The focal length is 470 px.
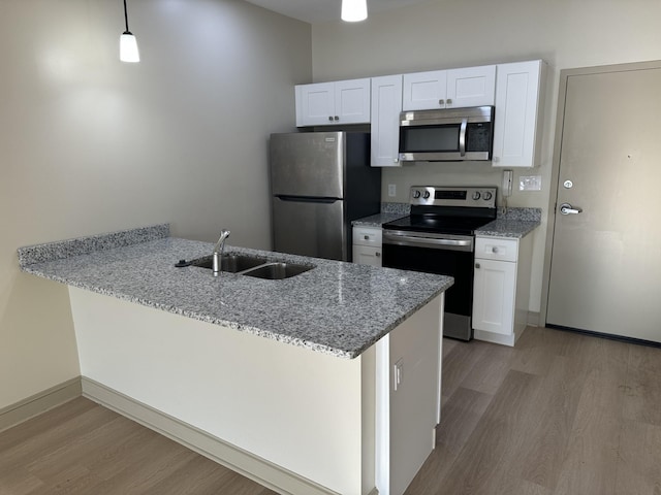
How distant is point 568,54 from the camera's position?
11.2ft

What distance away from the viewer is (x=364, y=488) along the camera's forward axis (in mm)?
1794

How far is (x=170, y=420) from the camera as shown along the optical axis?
2.41 meters

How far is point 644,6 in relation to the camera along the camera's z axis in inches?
123

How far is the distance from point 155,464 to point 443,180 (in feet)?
9.98

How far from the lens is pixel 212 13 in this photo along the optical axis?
3414 mm

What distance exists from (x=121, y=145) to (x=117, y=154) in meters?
0.06

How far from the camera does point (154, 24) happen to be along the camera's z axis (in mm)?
3014

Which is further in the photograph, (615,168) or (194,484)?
(615,168)

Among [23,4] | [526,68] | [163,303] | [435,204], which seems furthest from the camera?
[435,204]

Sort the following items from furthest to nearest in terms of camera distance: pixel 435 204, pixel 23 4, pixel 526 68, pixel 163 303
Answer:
pixel 435 204 → pixel 526 68 → pixel 23 4 → pixel 163 303

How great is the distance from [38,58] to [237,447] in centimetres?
223

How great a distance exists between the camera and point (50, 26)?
8.14 feet

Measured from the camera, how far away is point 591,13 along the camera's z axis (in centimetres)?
329

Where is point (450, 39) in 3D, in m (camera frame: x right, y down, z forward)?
(0.99, -1.71, 3.83)

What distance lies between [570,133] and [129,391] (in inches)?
137

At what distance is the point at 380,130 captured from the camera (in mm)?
3895

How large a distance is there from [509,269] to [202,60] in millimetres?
2669

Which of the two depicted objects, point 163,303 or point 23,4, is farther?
point 23,4

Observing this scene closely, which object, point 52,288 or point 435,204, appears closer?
point 52,288

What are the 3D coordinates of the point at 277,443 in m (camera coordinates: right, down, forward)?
(-0.23, 0.85, 2.01)

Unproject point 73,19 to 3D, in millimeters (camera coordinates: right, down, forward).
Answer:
(-1415, -1261, 2578)

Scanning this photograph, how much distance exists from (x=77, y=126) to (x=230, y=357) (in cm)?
166
